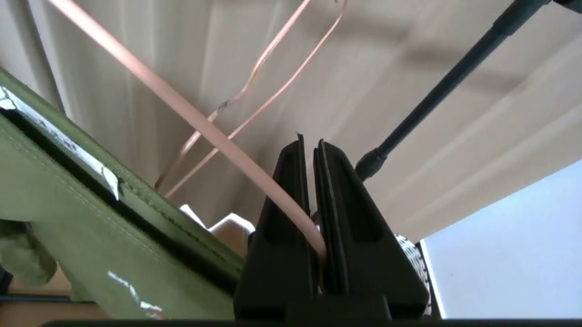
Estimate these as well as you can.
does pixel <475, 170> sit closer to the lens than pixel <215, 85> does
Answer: No.
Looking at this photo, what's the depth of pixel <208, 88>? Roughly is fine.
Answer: Approx. 28 in.
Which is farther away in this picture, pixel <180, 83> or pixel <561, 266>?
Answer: Pixel <561, 266>.
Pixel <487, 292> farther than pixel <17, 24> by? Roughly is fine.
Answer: Approx. 19 in.
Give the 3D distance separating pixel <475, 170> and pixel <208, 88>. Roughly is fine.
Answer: Approx. 31 in.
